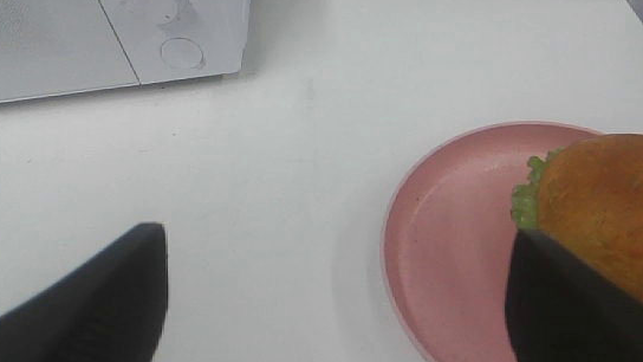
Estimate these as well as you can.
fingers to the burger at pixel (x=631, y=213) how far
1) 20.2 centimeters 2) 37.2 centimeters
1

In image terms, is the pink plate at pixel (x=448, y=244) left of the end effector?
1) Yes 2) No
2

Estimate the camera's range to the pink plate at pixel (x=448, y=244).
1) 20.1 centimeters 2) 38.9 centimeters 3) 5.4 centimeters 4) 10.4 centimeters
2

